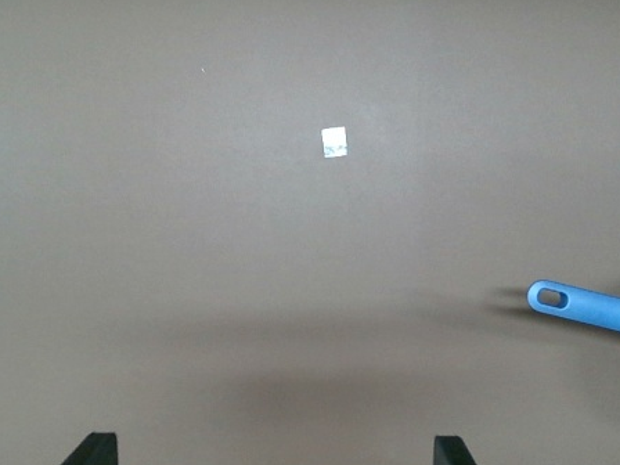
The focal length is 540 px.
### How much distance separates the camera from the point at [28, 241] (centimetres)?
59.2

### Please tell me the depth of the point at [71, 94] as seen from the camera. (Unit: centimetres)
58.3

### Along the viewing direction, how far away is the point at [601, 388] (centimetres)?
57.9

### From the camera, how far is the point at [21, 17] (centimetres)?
58.0

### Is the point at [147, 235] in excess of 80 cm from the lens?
nope

